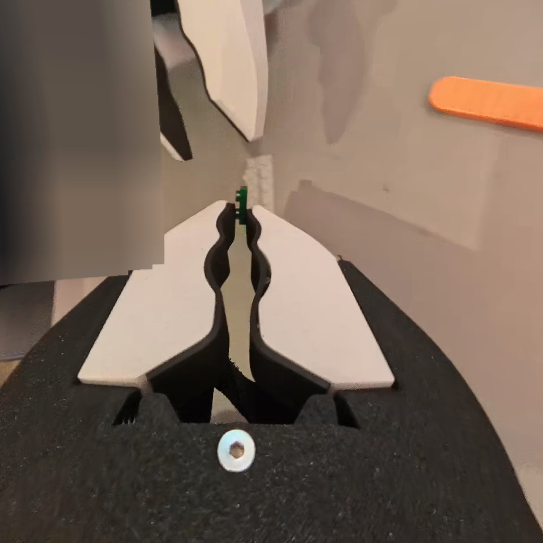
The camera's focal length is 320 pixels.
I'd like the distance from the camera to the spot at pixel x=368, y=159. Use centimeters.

17

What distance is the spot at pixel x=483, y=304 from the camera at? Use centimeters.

15

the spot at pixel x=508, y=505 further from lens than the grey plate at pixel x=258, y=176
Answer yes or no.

No

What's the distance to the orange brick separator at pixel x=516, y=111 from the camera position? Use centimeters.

14

